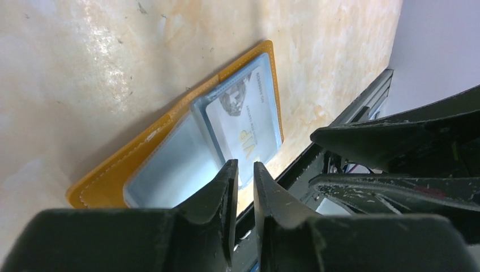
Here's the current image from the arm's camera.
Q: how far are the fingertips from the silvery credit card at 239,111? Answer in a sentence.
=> Distance from the claw tips to the silvery credit card at 239,111 is estimated at 40 mm.
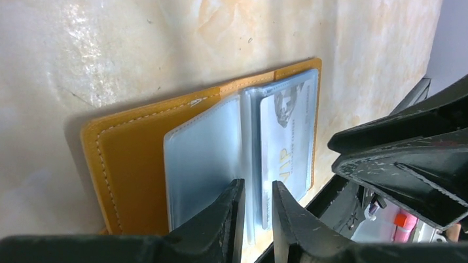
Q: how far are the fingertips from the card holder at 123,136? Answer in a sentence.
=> Distance from the claw tips to the card holder at 123,136 is estimated at 73 mm.
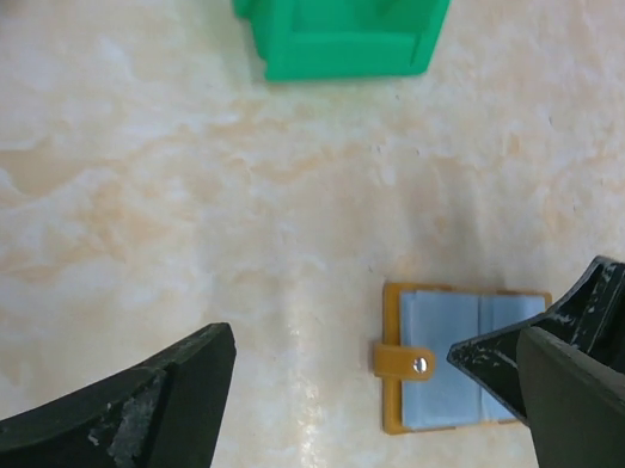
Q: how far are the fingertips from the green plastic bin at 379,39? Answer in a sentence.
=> Distance from the claw tips to the green plastic bin at 379,39 is estimated at 245 mm.
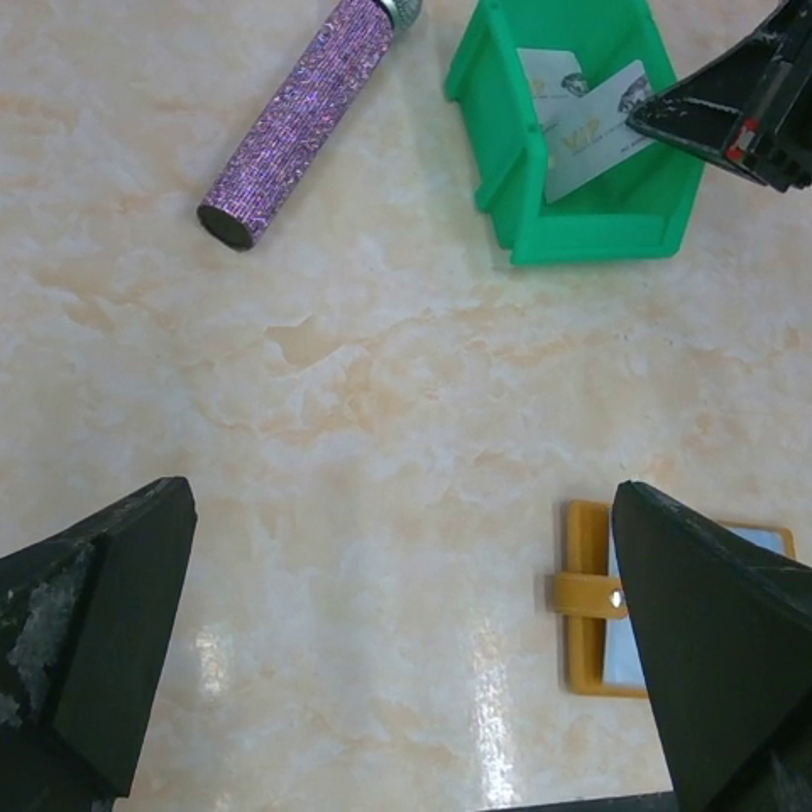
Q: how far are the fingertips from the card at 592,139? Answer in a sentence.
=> Distance from the claw tips to the card at 592,139 is estimated at 379 mm.
